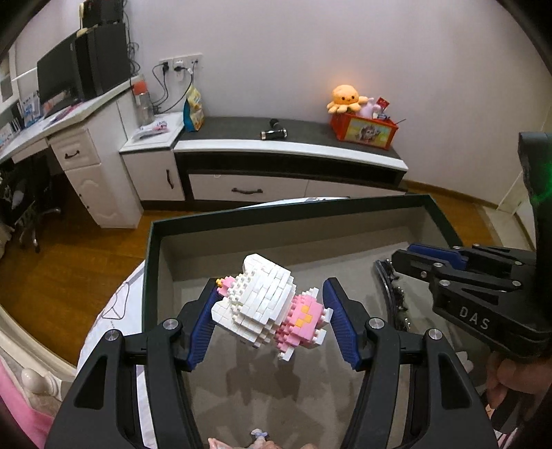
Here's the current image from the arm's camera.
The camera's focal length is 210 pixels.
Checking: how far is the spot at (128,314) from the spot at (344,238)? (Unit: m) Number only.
0.221

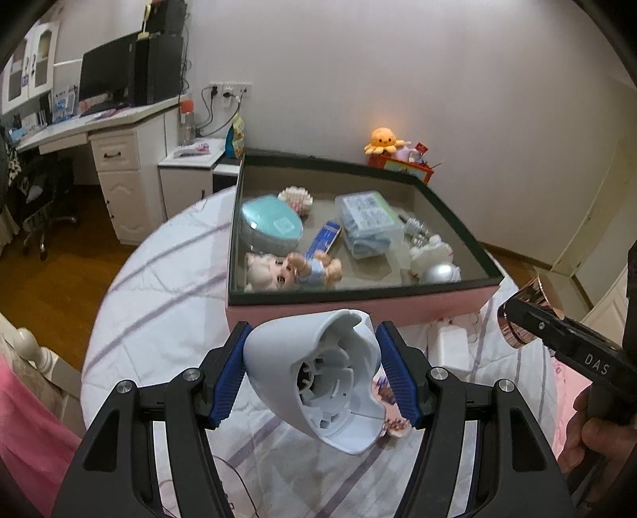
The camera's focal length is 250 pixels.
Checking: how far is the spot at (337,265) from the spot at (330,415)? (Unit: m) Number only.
0.128

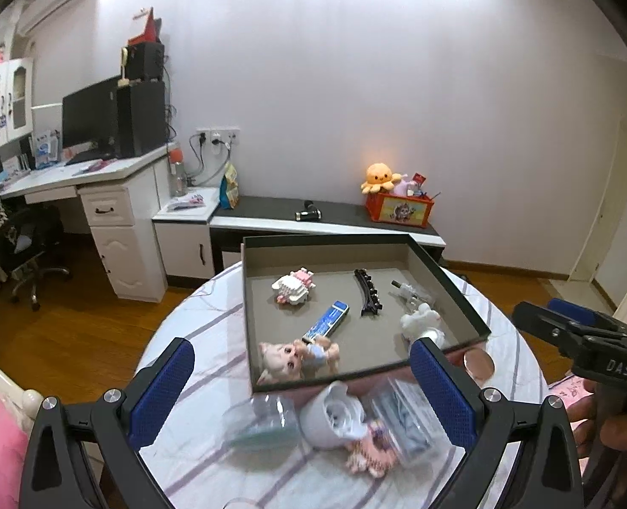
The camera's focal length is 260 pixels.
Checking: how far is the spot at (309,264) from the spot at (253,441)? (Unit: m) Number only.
0.285

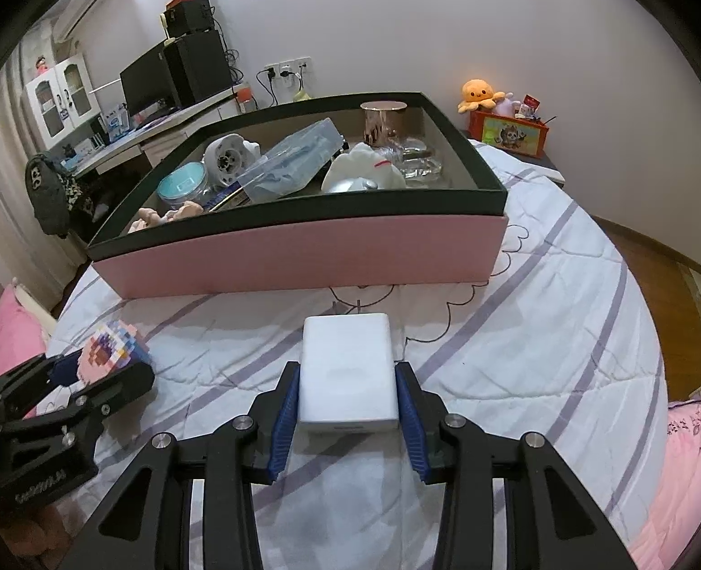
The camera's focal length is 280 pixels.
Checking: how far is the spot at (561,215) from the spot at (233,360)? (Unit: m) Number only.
0.263

